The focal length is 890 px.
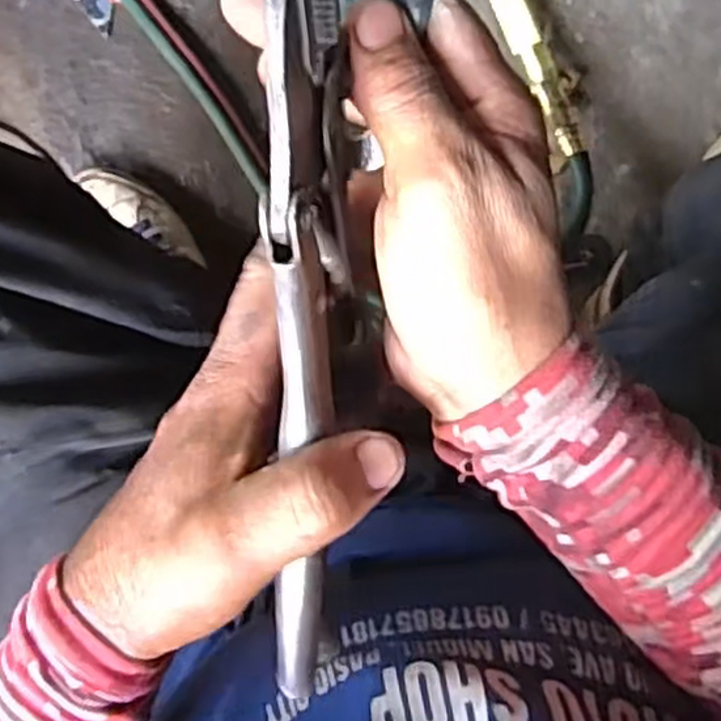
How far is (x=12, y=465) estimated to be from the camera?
1.265ft

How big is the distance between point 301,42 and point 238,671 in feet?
0.750

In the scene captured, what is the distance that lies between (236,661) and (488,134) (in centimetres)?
21.2

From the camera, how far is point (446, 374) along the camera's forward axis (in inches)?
10.28

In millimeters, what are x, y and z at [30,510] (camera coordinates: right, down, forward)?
(-149, 67, 396)

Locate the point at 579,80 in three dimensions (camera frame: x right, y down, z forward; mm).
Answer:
(190, -249, 790)

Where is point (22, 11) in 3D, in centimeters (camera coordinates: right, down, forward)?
(-30.7, -31.8, 77.5)

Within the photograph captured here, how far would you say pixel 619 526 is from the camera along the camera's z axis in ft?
0.885

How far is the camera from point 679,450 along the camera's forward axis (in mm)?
267

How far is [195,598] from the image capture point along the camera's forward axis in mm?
263

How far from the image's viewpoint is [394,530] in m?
0.422

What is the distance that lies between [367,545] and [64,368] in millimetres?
158

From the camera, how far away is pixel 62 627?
275 millimetres

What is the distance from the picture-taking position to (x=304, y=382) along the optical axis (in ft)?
0.834

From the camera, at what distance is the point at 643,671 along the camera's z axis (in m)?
0.319
